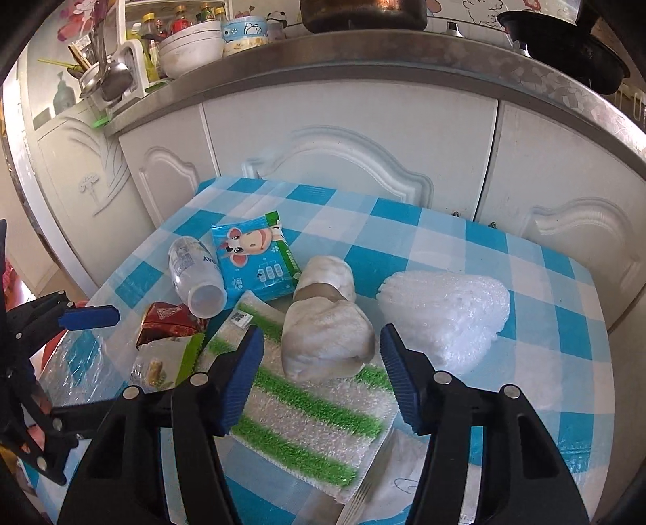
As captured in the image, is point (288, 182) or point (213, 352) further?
point (288, 182)

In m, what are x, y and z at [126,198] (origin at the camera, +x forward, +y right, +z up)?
(0.583, -0.635, 0.221)

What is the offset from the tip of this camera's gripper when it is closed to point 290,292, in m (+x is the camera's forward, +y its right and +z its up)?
(0.063, -0.029, 0.017)

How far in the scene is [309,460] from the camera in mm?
98

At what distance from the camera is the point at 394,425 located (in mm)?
125

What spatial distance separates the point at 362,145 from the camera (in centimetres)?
27.0

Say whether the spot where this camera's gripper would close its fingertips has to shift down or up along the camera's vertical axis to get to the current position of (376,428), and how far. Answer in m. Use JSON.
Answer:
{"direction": "down", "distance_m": 0.048}

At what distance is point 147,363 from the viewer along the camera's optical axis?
0.128m

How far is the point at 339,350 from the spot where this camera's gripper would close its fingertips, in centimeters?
2.4

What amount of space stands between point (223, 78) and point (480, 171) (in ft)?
1.114

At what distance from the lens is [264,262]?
21.2 centimetres

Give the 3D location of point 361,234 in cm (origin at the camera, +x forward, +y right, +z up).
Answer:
(25.3, 3.7, 3.3)

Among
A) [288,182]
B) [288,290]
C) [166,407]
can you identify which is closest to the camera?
[166,407]

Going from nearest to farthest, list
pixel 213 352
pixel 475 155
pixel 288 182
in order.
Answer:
pixel 213 352, pixel 475 155, pixel 288 182

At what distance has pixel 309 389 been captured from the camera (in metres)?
0.125

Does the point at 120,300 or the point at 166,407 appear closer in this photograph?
the point at 166,407

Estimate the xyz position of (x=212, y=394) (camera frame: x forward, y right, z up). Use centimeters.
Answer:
(7.0, -3.8, -4.3)

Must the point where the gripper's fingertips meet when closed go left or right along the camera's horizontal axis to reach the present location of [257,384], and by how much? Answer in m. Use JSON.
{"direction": "left", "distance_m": 0.040}

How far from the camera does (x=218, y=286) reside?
16.2 cm

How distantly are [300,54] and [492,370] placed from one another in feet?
1.108

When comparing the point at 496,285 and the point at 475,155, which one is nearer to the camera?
the point at 496,285

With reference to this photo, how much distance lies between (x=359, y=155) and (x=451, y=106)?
5.05 inches

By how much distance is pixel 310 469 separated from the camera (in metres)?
0.094

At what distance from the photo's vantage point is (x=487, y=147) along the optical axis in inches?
8.05

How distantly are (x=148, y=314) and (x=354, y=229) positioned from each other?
22.0 centimetres

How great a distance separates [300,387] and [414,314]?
0.073 m

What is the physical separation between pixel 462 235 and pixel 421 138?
11.7 centimetres
